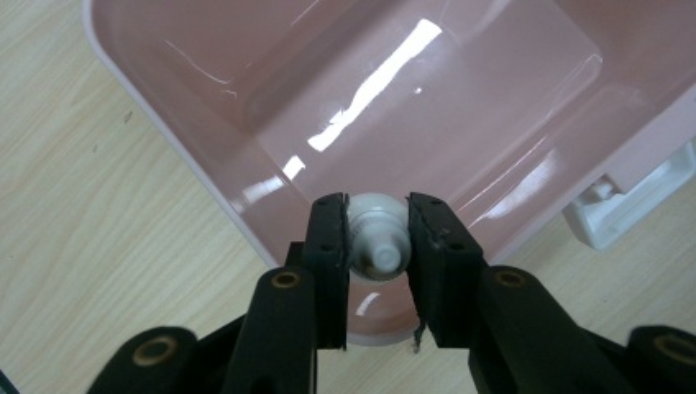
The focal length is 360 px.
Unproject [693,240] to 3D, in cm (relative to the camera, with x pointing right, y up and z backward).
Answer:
(21.1, -2.6, -21.7)

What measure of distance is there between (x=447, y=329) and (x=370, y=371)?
0.18m

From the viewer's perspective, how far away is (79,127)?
9.89 inches

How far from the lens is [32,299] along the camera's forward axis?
0.822ft

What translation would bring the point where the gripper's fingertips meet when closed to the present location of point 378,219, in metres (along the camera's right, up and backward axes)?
(-0.002, 0.002, 0.021)

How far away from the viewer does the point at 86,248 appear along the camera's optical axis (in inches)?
9.77

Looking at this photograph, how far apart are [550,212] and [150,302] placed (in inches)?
9.83

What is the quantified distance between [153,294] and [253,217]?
0.17 meters

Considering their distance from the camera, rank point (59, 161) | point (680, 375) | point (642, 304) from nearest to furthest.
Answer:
point (680, 375) < point (642, 304) < point (59, 161)

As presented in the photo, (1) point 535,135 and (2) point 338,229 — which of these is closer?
(2) point 338,229

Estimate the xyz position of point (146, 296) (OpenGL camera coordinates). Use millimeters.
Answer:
(-138, -68, -244)

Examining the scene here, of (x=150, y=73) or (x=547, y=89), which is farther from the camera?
(x=547, y=89)

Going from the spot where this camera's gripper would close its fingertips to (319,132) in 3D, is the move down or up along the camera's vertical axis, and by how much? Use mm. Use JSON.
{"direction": "up", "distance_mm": 51}

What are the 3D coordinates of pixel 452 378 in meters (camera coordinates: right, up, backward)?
(0.067, -0.115, -0.226)

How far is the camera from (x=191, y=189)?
0.799 feet

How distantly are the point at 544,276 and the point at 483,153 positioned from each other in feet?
0.28

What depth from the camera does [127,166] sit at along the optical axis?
24.8 centimetres

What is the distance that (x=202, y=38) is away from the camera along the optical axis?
170mm

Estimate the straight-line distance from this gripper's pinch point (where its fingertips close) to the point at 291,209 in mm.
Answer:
93

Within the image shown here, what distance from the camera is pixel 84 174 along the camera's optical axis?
0.820 ft

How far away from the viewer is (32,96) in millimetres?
255

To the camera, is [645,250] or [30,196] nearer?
[645,250]

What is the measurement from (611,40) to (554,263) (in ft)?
0.47

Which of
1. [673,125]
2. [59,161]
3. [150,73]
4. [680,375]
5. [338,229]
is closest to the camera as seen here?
[680,375]

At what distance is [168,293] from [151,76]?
16.2cm

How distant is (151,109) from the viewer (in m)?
0.11

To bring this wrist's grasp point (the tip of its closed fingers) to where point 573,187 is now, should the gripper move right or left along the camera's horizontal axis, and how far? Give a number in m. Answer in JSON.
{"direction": "right", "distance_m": 0.055}
